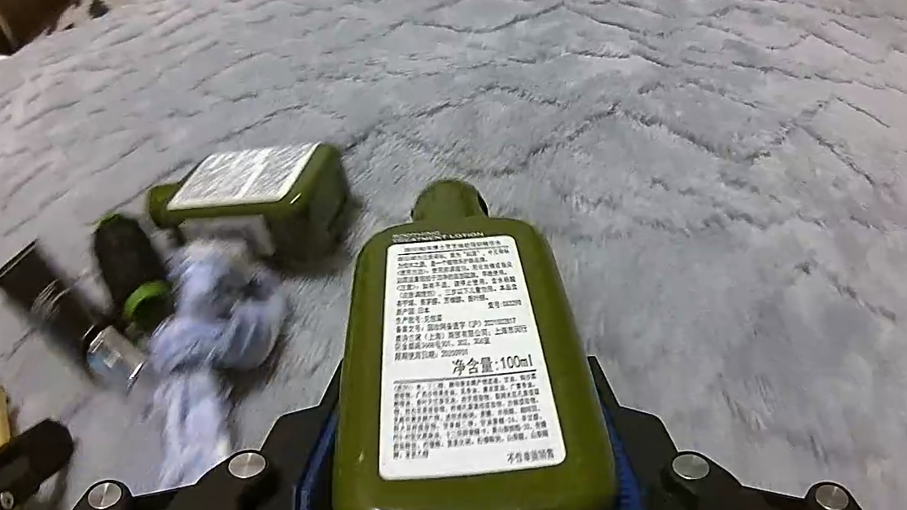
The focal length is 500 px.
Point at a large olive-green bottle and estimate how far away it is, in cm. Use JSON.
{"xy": [471, 457], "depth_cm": 7.6}
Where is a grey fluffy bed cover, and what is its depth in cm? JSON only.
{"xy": [829, 236], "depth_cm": 14.8}
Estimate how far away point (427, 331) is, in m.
0.10
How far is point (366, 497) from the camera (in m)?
0.07
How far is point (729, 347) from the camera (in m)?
0.12
